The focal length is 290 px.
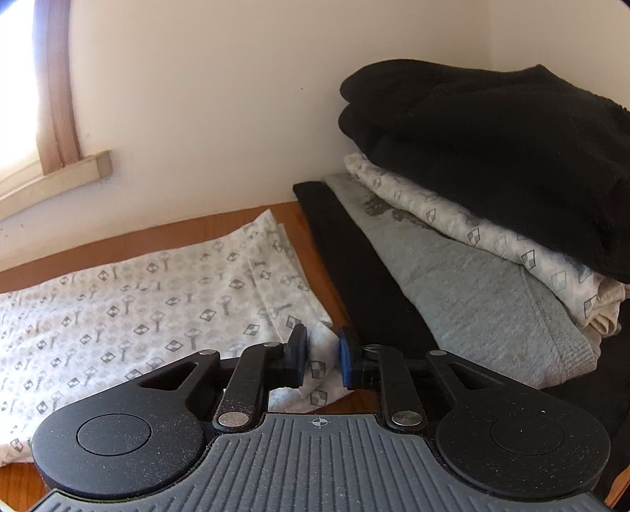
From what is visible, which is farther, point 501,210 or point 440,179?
point 440,179

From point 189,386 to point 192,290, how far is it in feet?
0.509

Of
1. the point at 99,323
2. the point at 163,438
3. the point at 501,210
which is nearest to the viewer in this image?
the point at 163,438

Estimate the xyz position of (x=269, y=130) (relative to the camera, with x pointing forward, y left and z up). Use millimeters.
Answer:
(314, 55, 158)

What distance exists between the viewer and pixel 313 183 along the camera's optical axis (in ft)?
1.140

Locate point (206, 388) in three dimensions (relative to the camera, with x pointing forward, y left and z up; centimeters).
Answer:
(7.2, 3.0, -3.3)

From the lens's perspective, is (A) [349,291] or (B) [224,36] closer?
(A) [349,291]

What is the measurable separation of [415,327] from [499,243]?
0.224 feet

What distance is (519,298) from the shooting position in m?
0.119

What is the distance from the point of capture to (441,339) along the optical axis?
0.129 m

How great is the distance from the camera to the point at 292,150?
1.096 feet

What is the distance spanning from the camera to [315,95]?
30.5 centimetres

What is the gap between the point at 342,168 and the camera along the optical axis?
361mm

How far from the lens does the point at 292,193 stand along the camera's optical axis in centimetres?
36.3

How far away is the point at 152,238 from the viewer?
303mm

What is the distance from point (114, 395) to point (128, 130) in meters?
0.328

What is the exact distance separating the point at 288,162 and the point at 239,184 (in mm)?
65
